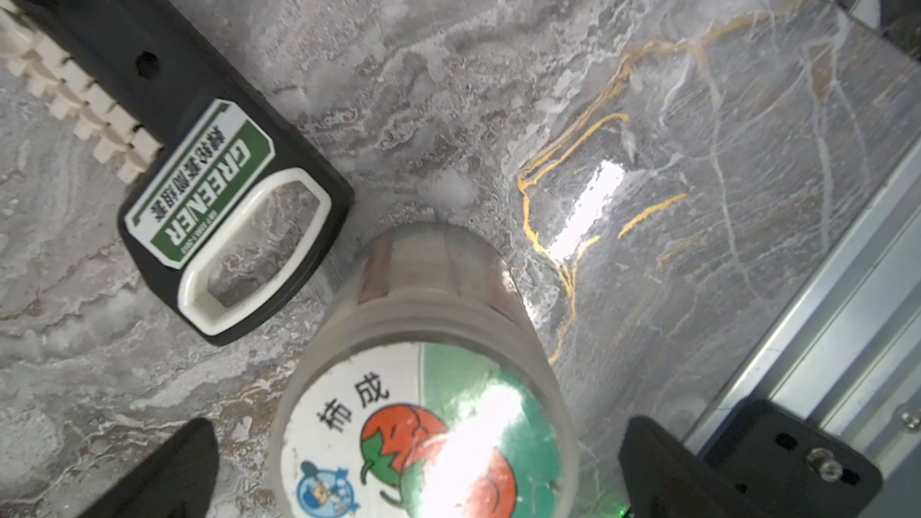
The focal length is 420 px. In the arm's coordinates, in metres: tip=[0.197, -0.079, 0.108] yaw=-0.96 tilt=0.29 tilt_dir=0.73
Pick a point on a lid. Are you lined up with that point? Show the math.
Lid: at (415, 461)
Where the gripper would land: (429, 399)
Gap right in the image: about -0.004 m
Gap up in the image: about -0.018 m
Image right, in the arm's axes = (cos(yaw), sin(yaw)) = (cos(-0.96), sin(-0.96)) = (0.574, -0.819)
Image up, in the arm's axes = (-sin(yaw), cos(yaw)) = (0.819, 0.574)
Move = gap right * image right + gap up * image up = -0.004 * (0.574, -0.819) + (-0.018) * (0.819, 0.574) = (-0.017, -0.007) m
Goal = tip + move = (0.197, -0.079) + (-0.017, -0.007) = (0.180, -0.086) m
Distance to move = sqrt((-0.017)^2 + (-0.007)^2) = 0.018 m
Lined up (within 0.02 m)? 0.018 < 0.02, so yes
